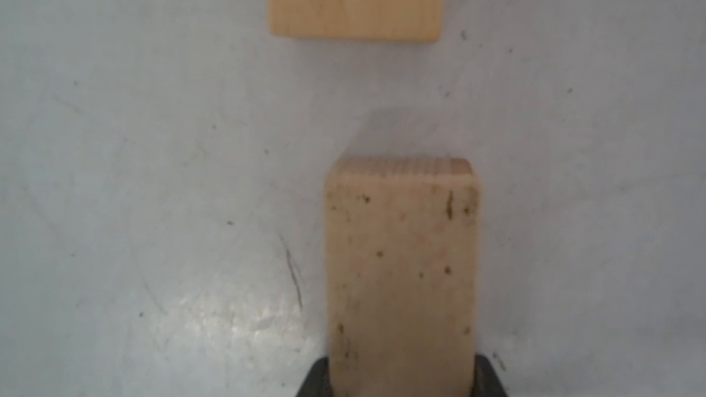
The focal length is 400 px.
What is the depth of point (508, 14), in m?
0.077
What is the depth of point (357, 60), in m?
0.080
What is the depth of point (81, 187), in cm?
8.7
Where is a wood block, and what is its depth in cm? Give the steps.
Pixel: (402, 207)
Opposite edges: (329, 324), (473, 329)
Span in the image = √((473 - 329)² + (329 - 324)²) = 144 px
True span ≈ 2.8 cm
Depth = focal length × true span / span in the image = 400 × 2.8 / 144 = 7.8 cm
